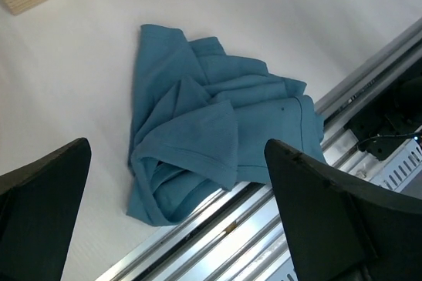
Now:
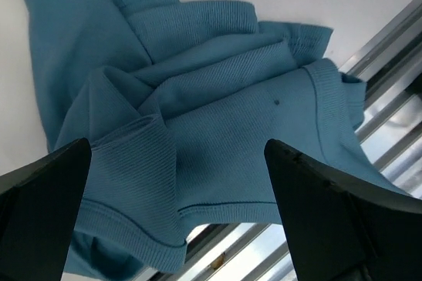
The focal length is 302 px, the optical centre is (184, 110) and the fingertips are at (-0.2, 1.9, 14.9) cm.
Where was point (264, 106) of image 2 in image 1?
[275, 110]
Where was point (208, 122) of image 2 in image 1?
[245, 114]
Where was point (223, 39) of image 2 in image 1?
[251, 76]
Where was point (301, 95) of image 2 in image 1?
[294, 108]
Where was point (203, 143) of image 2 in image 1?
[244, 124]
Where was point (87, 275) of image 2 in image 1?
[145, 220]
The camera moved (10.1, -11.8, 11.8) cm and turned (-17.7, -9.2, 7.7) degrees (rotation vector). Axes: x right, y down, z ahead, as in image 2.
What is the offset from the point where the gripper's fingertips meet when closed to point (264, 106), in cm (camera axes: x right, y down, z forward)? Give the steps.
In image 1: (275, 110)
Lens distortion: small
Without the rotation = (275, 110) rotated by (17.7, 9.2, -7.7) degrees = (331, -7)
Disparity in y = -7 - 106 = -113 px
Pixels from centre = -7 - 110 = -117 px
Depth = (focal length × move down - pixels from centre × move ahead) / disparity = (302 × (-11.8) - (-117) × 11.8) / (-113) = (-3563.6 - (-1380.6)) / (-113) = -2183 / (-113) = 19.3 cm
Right of the camera = (x - centre x) × depth / focal length = (264 - 184) × 19.3 / 302 = 5.1 cm
Down from the camera = (y - centre y) × depth / focal length = (106 - 110) × 19.3 / 302 = -0.3 cm
Offset = (right, down, depth) - fingertips = (5.1, -0.3, 19.3) - (-0.2, 1.9, 14.9) = (5.3, -2.2, 4.4) cm
If I closed now, would that point be between the fingertips? no
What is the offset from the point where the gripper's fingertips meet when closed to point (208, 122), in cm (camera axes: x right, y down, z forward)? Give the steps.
In image 1: (245, 114)
Lens distortion: small
Without the rotation = (245, 114) rotated by (17.7, 9.2, -7.7) degrees = (296, 3)
Disparity in y = 3 - 122 = -119 px
Pixels from centre = 3 - 110 = -107 px
Depth = (focal length × move down - pixels from centre × move ahead) / disparity = (302 × (-11.8) - (-107) × 11.8) / (-119) = (-3563.6 - (-1262.6)) / (-119) = -2301 / (-119) = 19.3 cm
Right of the camera = (x - centre x) × depth / focal length = (208 - 184) × 19.3 / 302 = 1.5 cm
Down from the camera = (y - centre y) × depth / focal length = (122 - 110) × 19.3 / 302 = 0.8 cm
Offset = (right, down, depth) - fingertips = (1.5, 0.8, 19.3) - (-0.2, 1.9, 14.9) = (1.7, -1.1, 4.4) cm
If I closed now, would that point be between the fingertips? no
